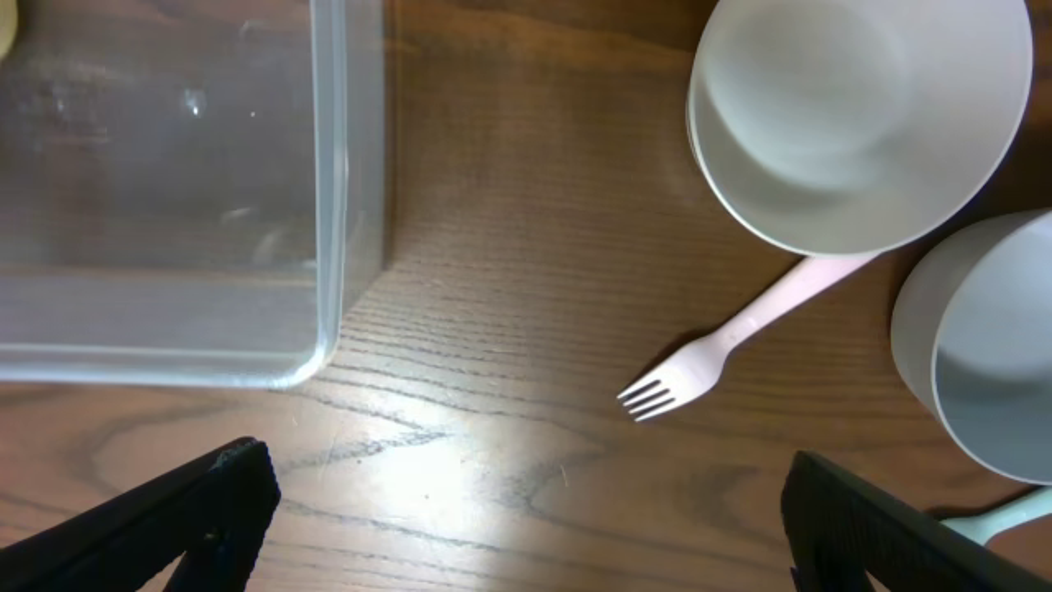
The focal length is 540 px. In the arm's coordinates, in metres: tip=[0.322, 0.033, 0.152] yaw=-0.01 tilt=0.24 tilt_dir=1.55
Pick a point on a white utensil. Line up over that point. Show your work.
White utensil: pixel (684, 377)
Spot straight below the gripper: (521, 301)
Error right in the picture ≈ 0.078 m
Error up in the picture ≈ -0.034 m
Picture right, in the arm's axes = (cos(yaw), sin(yaw)) = (cos(-0.01), sin(-0.01)) = (1.000, -0.010)
Picture up, in the arm's axes = (-sin(yaw), cos(yaw)) = (0.010, 1.000)
Move = error right × picture right + error up × picture up = 0.078 × (1.000, -0.010) + (-0.034) × (0.010, 1.000) = (0.078, -0.035) m
Target = tip + move = (0.322, 0.033) + (0.078, -0.035) = (0.400, -0.002) m
Length of the move = √(0.078² + (-0.035)²) = 0.085 m
Lined up before moving (within 0.02 m)? 0.085 ≥ 0.02, so no
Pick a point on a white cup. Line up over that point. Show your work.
White cup: pixel (973, 305)
Spot straight below the gripper: (521, 301)
Error right in the picture ≈ 0.216 m
Error up in the picture ≈ 0.001 m
Picture right, in the arm's axes = (cos(yaw), sin(yaw)) = (cos(-0.01), sin(-0.01)) = (1.000, -0.010)
Picture up, in the arm's axes = (-sin(yaw), cos(yaw)) = (0.010, 1.000)
Move = error right × picture right + error up × picture up = 0.216 × (1.000, -0.010) + 0.001 × (0.010, 1.000) = (0.216, -0.001) m
Target = tip + move = (0.322, 0.033) + (0.216, -0.001) = (0.538, 0.032) m
Length of the move = √(0.216² + (-0.001)²) = 0.216 m
Lined up before moving (within 0.02 m)? 0.216 ≥ 0.02, so no
